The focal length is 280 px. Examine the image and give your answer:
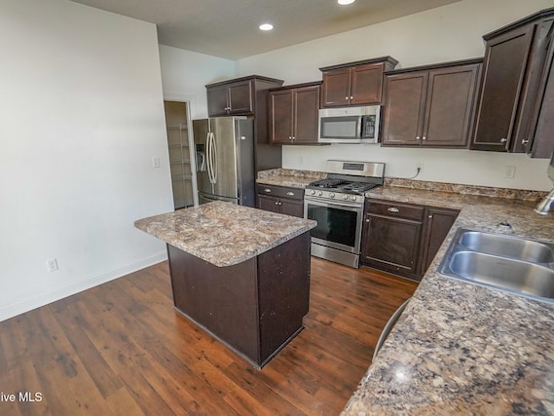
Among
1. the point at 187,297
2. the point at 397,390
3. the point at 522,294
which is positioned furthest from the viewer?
the point at 187,297

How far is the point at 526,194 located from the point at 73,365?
4.09 metres

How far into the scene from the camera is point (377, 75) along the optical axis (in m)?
3.11

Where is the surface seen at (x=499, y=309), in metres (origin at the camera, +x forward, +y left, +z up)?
(1.09, -0.83, -0.38)

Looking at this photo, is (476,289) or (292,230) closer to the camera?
(476,289)

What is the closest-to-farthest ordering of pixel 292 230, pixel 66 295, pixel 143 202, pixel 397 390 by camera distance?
pixel 397 390, pixel 292 230, pixel 66 295, pixel 143 202

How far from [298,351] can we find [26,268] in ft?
8.46

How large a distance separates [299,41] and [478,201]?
2.98 m

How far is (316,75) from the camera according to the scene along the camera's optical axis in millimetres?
3940

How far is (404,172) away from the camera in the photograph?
3.44 m

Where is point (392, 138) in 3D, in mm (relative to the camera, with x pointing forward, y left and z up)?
(3155, -1264, 759)

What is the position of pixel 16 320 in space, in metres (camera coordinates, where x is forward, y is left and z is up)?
(2.43, 2.34, -1.00)

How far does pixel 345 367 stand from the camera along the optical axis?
196cm

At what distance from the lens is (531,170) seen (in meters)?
2.74

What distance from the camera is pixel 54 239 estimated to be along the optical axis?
105 inches

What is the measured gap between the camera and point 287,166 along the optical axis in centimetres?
452

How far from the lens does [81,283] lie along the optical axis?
2.88 metres

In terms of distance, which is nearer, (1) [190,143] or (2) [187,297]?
(2) [187,297]

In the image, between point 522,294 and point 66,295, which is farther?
point 66,295

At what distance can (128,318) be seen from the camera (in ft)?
8.10

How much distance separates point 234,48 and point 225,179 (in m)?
1.92

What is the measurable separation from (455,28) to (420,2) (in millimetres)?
453

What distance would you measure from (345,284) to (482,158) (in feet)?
6.22
